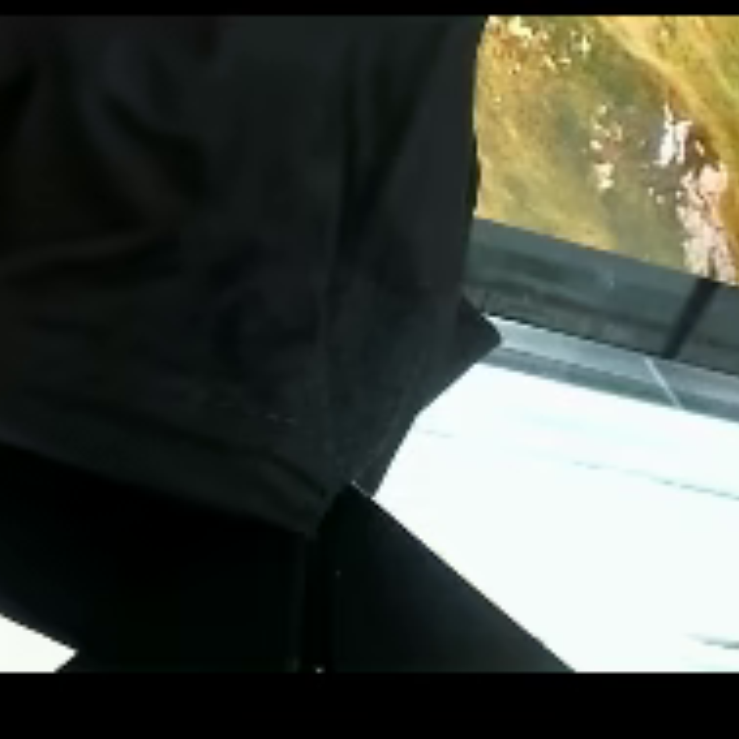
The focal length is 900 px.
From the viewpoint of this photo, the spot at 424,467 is 0.42 m away.
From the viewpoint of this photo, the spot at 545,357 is 0.40 m away.
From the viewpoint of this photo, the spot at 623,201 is 0.38 m away.
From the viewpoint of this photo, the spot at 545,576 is 0.46 m away.
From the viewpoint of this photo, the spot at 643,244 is 0.39 m away.
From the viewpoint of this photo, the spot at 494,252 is 0.37 m away.
